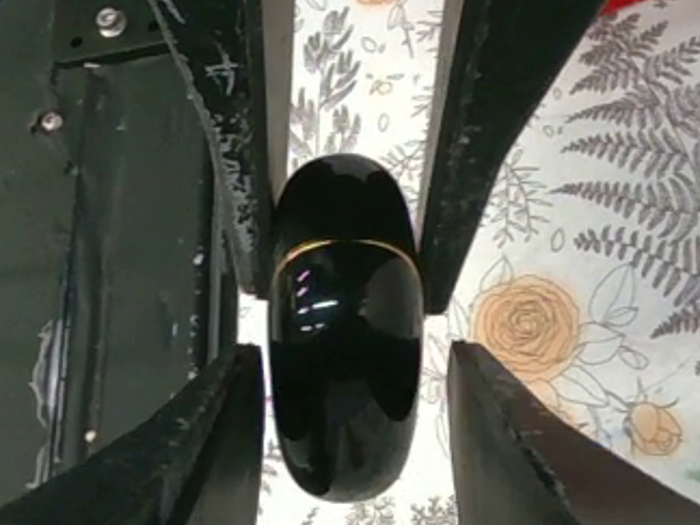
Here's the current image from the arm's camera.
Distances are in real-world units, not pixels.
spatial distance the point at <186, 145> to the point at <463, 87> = 0.30 m
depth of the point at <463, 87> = 0.12 m
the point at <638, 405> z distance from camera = 0.32 m
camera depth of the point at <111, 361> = 0.39 m
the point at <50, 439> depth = 0.38 m
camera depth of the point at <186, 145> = 0.41 m
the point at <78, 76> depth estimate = 0.44 m
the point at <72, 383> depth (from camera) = 0.39 m
